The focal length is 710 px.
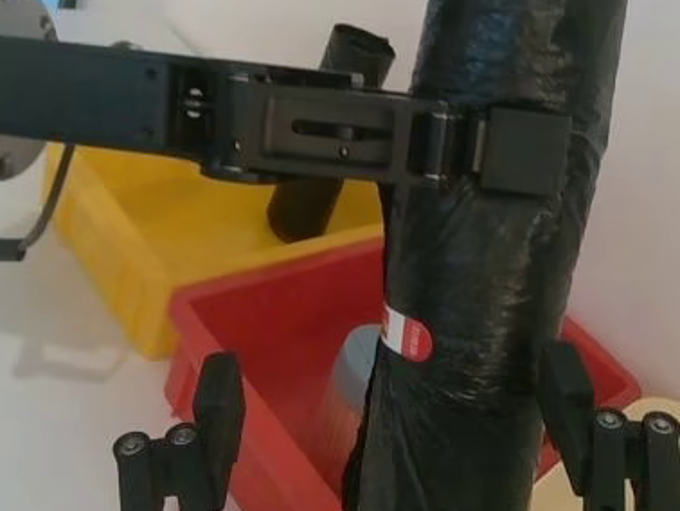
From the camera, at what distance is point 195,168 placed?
55.6 centimetres

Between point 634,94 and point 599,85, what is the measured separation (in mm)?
301

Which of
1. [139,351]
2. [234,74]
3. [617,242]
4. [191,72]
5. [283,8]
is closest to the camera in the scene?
[234,74]

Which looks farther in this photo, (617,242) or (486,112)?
(617,242)

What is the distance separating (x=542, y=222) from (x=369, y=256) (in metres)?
0.293

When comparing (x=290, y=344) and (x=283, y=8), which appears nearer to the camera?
(x=290, y=344)

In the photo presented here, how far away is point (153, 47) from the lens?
0.717 meters

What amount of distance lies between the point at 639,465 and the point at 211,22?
684 mm

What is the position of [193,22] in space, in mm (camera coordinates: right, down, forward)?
(-158, -252, 757)

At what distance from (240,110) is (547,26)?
0.068 m

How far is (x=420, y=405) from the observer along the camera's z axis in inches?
7.05

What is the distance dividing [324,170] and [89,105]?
63mm

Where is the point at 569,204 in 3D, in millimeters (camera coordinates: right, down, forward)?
(54, -12, 163)

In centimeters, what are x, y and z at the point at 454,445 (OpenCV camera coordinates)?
(2.8, 4.7, 17.8)

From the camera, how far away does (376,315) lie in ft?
1.656

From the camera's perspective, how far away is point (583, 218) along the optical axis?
17.1cm

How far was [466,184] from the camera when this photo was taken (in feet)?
0.524

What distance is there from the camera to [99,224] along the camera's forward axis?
1.301 feet

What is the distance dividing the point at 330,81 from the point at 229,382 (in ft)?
0.239

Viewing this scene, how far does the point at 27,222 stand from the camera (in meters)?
0.465

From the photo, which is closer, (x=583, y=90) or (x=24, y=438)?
(x=583, y=90)

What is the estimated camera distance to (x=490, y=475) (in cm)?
18.0

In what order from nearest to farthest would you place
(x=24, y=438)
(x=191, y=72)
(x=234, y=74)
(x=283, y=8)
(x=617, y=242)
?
(x=234, y=74) < (x=191, y=72) < (x=24, y=438) < (x=617, y=242) < (x=283, y=8)
